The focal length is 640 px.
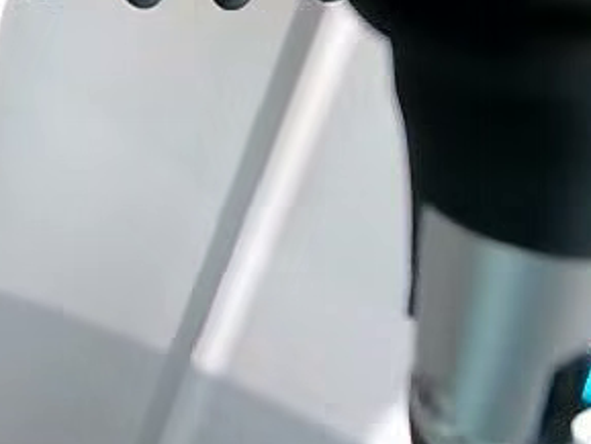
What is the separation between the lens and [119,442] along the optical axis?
26.2 centimetres

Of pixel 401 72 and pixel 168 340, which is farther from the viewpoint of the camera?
pixel 168 340

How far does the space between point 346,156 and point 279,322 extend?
67 mm

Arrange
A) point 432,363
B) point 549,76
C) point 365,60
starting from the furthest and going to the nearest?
point 365,60, point 432,363, point 549,76

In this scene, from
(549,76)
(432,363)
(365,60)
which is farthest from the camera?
(365,60)

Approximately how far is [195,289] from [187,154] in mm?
53

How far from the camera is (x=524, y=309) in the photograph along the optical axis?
2.82 inches

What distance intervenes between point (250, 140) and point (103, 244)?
0.246ft

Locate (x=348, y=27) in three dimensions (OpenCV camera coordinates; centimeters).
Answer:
(1.8, -6.7, 22.4)

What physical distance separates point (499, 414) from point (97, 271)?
0.669 ft

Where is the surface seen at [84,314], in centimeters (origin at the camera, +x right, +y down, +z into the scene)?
(-8.8, 3.9, 25.9)

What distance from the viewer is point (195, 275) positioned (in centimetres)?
24.6

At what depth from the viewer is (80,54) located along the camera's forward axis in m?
0.24

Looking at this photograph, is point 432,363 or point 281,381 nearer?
point 432,363

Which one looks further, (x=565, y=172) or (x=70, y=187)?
(x=70, y=187)

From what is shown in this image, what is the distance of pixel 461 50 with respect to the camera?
0.06 m

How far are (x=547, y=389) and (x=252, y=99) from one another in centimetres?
17.4

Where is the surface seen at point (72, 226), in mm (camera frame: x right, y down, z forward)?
(-92, 2, 254)

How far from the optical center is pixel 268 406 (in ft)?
0.81

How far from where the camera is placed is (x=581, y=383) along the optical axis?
7.7 cm

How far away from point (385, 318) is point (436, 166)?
172 millimetres

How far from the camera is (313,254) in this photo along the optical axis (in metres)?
0.24

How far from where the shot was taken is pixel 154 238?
0.25 metres
